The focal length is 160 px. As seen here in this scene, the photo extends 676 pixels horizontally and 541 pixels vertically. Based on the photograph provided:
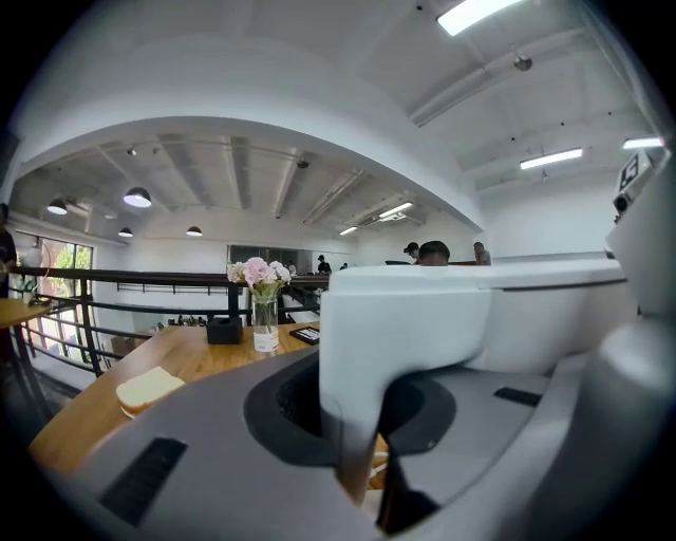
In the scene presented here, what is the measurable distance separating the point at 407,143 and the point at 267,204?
497.7 cm

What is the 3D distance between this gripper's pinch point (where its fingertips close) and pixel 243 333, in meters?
0.66

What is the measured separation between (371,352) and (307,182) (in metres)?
4.61

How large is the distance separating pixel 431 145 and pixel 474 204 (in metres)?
1.82

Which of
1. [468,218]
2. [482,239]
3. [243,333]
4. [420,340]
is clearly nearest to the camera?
[420,340]

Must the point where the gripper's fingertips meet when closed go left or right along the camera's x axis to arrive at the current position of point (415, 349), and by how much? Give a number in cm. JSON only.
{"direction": "right", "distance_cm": 2.5}

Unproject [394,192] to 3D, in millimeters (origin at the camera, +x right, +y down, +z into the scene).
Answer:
(1567, -2204, 4191)

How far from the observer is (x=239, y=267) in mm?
357

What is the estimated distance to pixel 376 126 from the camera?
1.48 m

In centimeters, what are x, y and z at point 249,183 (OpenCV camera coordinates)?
(-260.2, -249.3, 392.4)

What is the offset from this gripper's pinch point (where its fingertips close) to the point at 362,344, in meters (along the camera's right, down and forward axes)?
(0.002, -0.021, -0.047)

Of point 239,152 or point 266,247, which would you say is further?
point 266,247

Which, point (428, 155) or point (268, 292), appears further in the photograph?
point (428, 155)

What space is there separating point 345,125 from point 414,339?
6.285 feet

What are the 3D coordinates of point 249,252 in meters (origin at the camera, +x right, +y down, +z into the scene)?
(-3.235, -0.628, 5.269)

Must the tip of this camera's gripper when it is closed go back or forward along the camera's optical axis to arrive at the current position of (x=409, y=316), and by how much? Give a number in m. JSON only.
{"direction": "back", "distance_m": 0.048}

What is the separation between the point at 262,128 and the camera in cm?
94.8

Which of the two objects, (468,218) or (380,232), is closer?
(468,218)

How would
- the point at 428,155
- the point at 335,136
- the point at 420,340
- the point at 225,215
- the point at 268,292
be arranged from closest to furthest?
the point at 420,340 → the point at 268,292 → the point at 335,136 → the point at 428,155 → the point at 225,215

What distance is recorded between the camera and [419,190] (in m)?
1.87

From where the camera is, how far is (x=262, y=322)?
38.8 centimetres

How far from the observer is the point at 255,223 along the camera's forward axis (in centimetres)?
527.3

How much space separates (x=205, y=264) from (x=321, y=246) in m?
4.29

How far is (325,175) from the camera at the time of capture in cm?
367.8

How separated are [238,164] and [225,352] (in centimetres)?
442.5

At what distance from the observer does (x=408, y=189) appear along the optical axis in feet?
6.18

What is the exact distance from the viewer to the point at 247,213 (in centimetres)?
512.9
